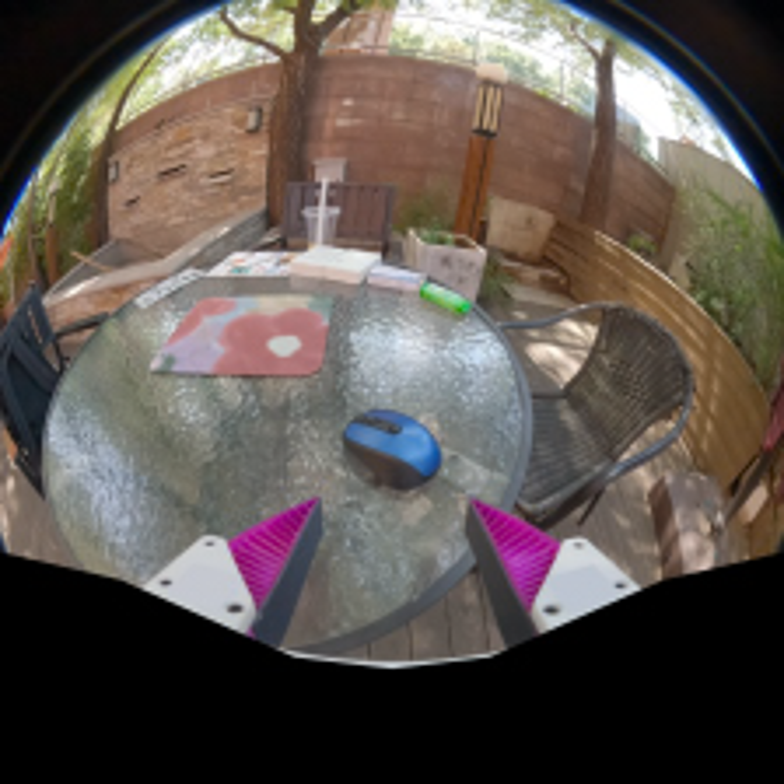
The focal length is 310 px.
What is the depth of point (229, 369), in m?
0.338
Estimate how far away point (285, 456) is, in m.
0.265
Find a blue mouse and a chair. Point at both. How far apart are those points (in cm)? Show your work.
Blue mouse: at (393, 446), depth ≈ 25.5 cm
Chair: at (624, 379), depth ≈ 71.6 cm
Offset in the image plane ≈ 69.6 cm
Depth offset = 71.6 - 25.5 = 46.1 cm
Straight-line distance = sqrt(offset in the image plane^2 + depth offset^2) = sqrt(69.6^2 + 46.1^2) = 83.5 cm
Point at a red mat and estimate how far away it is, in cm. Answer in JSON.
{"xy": [243, 337], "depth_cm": 38.9}
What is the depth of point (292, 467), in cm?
25.9
